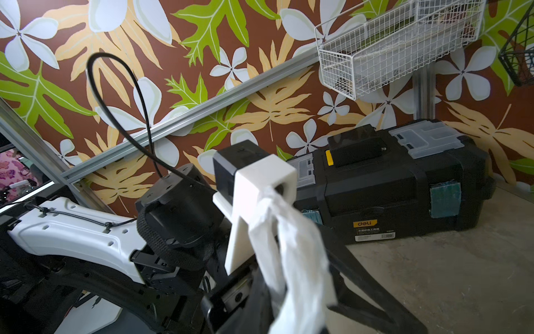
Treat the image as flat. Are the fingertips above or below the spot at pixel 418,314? Above
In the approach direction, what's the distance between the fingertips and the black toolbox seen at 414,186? 24.2 centimeters
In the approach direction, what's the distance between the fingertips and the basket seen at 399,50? 35.4 centimeters
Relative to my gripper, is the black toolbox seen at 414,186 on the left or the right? Right
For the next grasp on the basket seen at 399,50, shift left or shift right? Right
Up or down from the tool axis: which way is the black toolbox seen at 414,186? Down
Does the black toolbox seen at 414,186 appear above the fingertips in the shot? Yes
